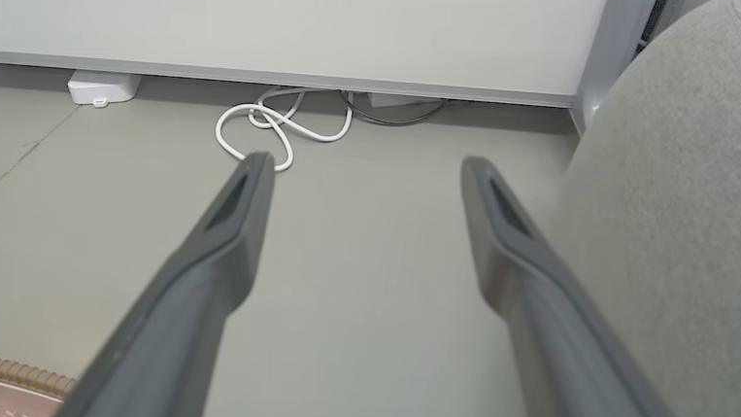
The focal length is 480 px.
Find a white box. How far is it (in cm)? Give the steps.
Location: (96, 87)
Edges: (68, 87), (135, 92)
Size in pixels = √((135 − 68)² + (92 − 87)²) = 67 px
True size ≈ 9.9 cm
Distance from the camera = focal length × true size / size in pixels = 480 × 9.9 / 67 = 70.9 cm
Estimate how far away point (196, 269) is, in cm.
7.6
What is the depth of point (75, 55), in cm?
69.3
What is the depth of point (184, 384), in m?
0.065
